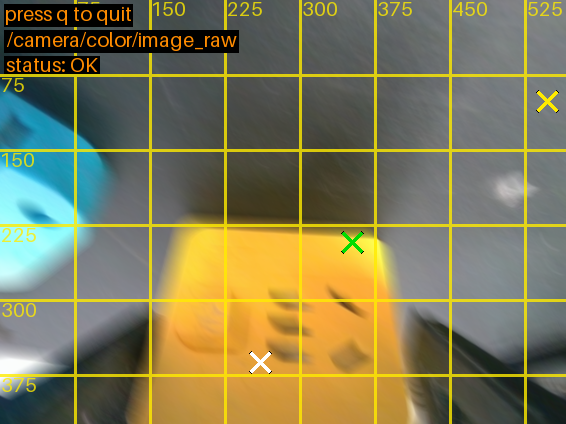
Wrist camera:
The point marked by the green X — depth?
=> 99 millimetres
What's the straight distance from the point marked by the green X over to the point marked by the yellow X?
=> 55 millimetres
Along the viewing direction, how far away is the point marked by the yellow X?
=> 67 millimetres
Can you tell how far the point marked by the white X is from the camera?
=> 77 millimetres
